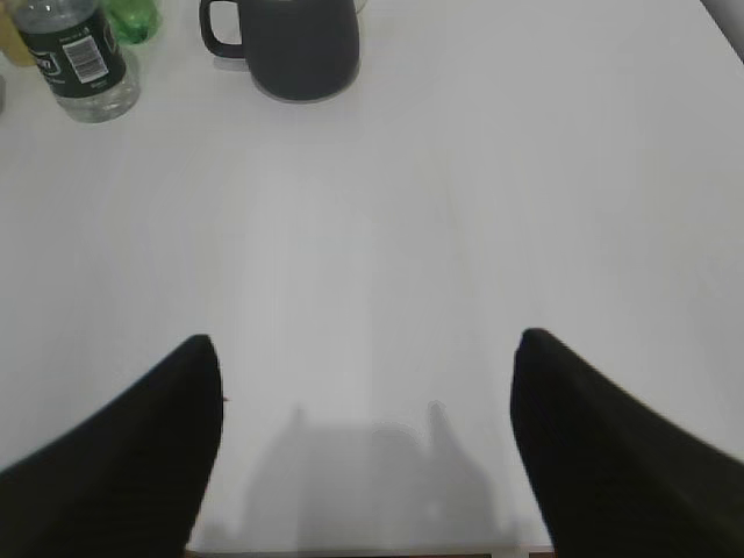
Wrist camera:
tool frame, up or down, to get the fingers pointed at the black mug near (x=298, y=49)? Up.
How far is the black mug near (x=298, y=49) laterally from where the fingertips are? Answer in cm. Left 4.3 cm.
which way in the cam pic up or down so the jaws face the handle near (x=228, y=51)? Up.
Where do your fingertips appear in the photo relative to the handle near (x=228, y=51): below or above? Below.
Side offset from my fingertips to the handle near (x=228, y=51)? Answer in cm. Left 9.9 cm.
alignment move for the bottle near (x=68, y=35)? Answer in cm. Left 18.2 cm, up 5.1 cm.
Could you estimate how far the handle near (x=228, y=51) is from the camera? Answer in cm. About 43.2 cm.
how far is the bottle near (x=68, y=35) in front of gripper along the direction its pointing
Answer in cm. About 28.8 cm.
